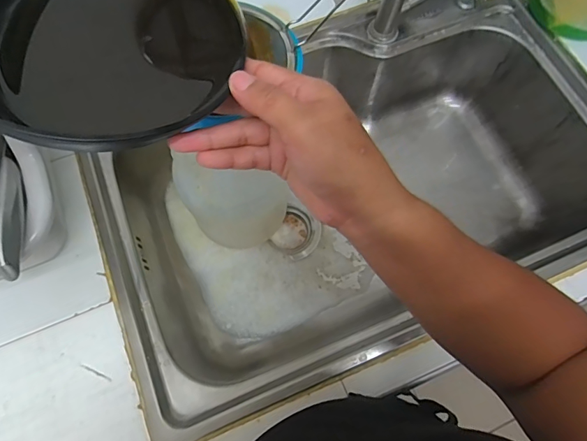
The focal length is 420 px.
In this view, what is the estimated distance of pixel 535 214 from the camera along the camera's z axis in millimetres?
700

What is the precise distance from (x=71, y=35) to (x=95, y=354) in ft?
1.34

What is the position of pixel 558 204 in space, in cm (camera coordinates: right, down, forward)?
(40.9, -2.8, 67.1)

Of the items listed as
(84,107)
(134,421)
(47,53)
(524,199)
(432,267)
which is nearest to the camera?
(432,267)

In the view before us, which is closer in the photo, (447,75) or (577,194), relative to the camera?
(577,194)

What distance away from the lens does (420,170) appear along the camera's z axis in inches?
29.76

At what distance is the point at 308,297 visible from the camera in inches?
27.06

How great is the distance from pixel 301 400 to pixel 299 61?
0.34 metres

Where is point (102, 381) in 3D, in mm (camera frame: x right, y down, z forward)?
(-203, 169, 454)

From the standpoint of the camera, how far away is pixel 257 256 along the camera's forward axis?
0.68 meters

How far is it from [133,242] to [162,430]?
8.26 inches

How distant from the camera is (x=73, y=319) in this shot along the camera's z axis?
0.47 metres

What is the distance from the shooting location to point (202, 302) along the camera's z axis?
0.63m

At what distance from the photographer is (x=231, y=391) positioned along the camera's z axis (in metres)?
0.47

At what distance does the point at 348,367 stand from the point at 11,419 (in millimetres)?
350

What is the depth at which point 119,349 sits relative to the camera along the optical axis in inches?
18.41

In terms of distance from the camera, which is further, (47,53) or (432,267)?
(47,53)

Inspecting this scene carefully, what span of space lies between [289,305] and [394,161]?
0.32 metres

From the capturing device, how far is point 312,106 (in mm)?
218

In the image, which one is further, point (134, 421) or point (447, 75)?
point (447, 75)

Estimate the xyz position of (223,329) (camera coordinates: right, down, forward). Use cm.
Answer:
(-10.5, 15.6, 62.7)

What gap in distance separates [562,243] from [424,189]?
0.23 m

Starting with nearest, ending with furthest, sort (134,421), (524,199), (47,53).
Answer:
(134,421)
(47,53)
(524,199)
